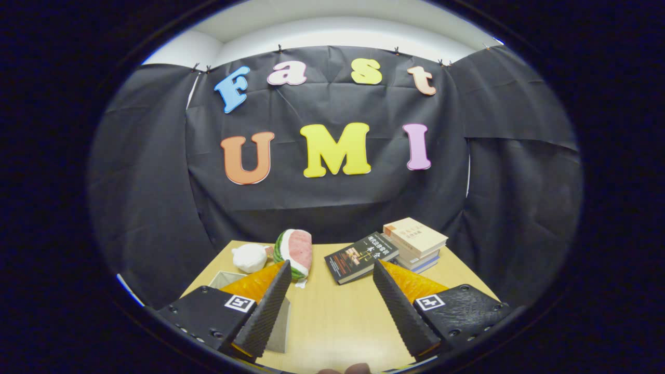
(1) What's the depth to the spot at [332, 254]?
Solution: around 25.3 in
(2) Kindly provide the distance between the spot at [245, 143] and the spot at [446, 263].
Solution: around 47.6 in
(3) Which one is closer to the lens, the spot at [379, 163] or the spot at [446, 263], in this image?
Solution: the spot at [446, 263]
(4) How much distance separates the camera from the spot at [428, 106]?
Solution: around 31.5 in
